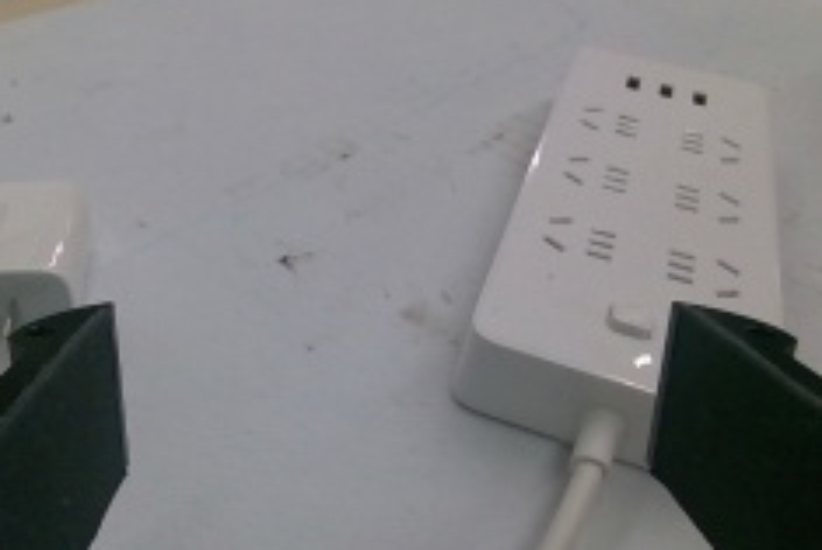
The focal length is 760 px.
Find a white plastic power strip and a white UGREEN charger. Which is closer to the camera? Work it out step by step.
White plastic power strip: pixel (638, 232), depth ≈ 25.0 cm
White UGREEN charger: pixel (5, 250), depth ≈ 22.7 cm
Depths: 22.7 < 25.0
Answer: white UGREEN charger
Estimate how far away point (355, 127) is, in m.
0.344
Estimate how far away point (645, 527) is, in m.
0.205
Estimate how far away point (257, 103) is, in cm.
35.6
